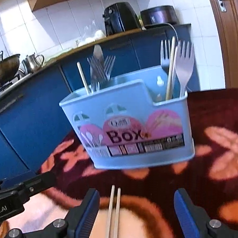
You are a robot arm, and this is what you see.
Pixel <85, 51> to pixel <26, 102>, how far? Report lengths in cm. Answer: 37.4 cm
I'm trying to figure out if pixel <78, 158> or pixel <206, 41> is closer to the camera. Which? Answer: pixel <78, 158>
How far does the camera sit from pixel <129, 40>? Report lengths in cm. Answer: 92.7 cm
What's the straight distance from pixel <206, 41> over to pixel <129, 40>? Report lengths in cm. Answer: 83.4 cm
